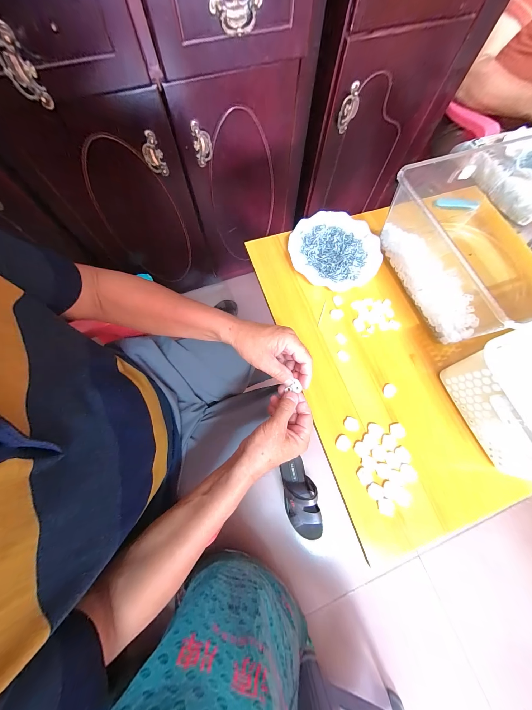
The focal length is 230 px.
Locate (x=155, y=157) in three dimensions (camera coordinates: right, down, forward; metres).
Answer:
(-0.250, -0.448, 0.529)

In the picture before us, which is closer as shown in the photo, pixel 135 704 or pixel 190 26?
pixel 135 704

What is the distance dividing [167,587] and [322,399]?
1.034 feet

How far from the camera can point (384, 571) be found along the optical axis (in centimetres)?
74.0

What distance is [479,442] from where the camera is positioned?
14.77 inches

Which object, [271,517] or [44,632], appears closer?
[44,632]

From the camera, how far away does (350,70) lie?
496 mm

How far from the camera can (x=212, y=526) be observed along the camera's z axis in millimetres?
289

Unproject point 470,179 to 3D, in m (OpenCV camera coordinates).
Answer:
(0.572, -0.490, 0.651)

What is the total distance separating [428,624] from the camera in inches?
25.05

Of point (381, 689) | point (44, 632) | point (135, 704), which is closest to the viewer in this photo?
point (44, 632)

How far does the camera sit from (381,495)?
0.35m

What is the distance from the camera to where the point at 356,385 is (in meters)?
0.41

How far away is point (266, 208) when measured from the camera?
73.6 centimetres

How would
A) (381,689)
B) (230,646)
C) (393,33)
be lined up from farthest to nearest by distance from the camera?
(381,689) > (393,33) > (230,646)

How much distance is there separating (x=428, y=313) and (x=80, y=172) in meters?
0.79

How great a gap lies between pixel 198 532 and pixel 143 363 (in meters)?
0.31

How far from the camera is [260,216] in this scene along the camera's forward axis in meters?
0.77

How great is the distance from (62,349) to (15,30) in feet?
1.52

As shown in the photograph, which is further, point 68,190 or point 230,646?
point 68,190

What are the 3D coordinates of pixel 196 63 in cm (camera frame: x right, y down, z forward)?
(-12.7, -53.3, 42.6)

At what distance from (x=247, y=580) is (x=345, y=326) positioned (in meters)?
0.56

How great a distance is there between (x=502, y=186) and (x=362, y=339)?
23.47 inches
